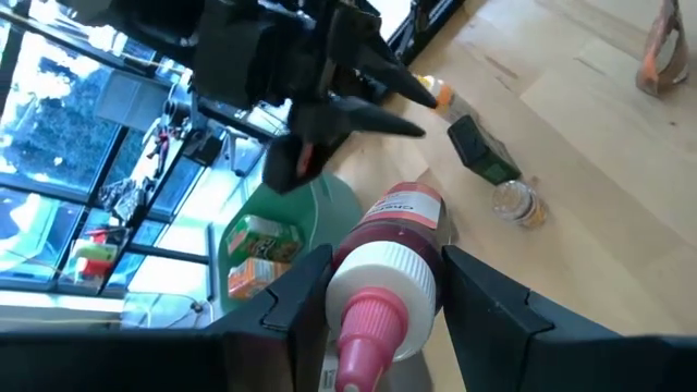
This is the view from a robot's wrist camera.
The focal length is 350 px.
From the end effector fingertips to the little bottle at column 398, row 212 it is 1.6 centimeters.
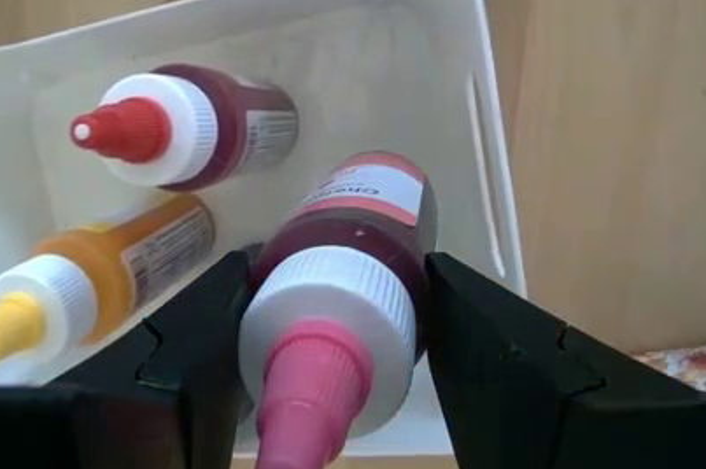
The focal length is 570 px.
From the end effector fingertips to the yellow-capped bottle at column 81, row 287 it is 8.1 centimeters.
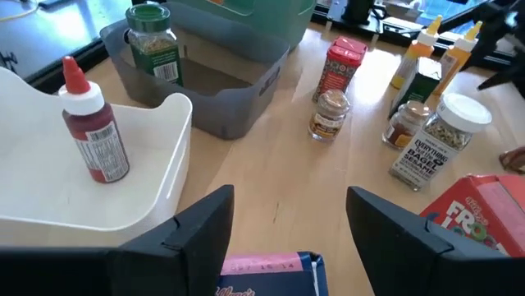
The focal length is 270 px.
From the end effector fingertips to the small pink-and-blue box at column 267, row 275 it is 3.2 centimeters.
